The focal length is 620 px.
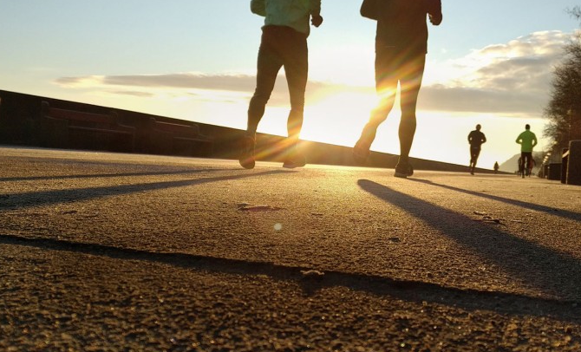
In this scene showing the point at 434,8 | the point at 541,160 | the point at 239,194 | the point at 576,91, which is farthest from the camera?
the point at 541,160

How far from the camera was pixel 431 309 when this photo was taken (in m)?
1.20

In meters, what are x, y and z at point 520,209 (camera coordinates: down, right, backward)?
(0.17, 1.17, -3.11)

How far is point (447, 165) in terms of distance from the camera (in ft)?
111

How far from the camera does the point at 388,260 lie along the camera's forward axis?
159 centimetres

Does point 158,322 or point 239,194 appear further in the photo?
point 239,194

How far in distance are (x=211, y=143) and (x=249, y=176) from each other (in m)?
15.2

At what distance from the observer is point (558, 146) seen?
114 ft

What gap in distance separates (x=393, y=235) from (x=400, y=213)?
643 millimetres

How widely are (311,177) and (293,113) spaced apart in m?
2.08

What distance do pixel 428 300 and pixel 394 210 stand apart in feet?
5.04

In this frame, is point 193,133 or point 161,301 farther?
point 193,133

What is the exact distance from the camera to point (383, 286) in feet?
4.42

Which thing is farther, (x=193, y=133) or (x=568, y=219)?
(x=193, y=133)

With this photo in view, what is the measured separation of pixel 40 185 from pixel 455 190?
2.87 meters

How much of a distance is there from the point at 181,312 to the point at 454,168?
33.4 m

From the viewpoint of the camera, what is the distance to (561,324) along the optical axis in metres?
1.14

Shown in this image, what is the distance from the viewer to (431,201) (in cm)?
334

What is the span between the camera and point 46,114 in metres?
16.5

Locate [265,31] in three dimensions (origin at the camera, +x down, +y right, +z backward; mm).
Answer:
(-1548, -263, -6657)

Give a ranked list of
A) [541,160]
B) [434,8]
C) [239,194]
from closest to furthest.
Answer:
[239,194]
[434,8]
[541,160]

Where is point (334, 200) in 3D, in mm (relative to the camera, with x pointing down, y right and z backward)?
(122, 217, -3069)

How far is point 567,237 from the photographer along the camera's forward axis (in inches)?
85.5
